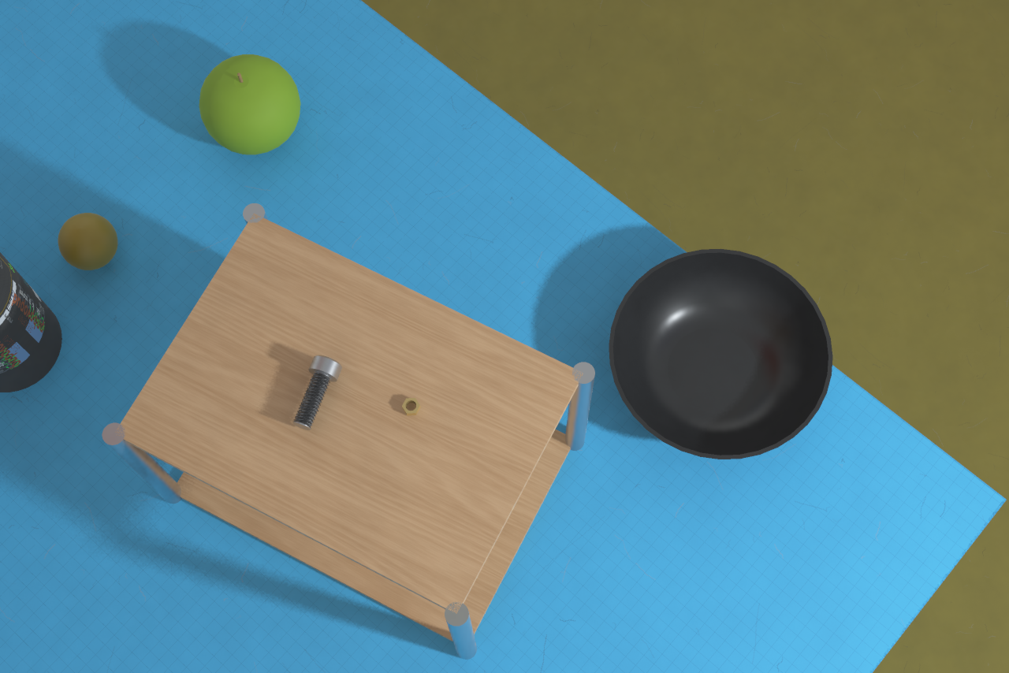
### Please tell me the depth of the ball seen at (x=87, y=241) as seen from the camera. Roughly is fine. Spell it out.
forty inches

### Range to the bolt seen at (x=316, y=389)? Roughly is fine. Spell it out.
thirty-three inches

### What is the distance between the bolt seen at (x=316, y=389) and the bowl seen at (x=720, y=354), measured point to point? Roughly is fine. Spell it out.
thirteen inches

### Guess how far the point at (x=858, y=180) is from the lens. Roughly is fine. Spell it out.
seventy-two inches

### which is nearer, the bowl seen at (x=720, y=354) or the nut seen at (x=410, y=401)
the nut

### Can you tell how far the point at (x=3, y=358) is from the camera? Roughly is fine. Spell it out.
thirty-eight inches

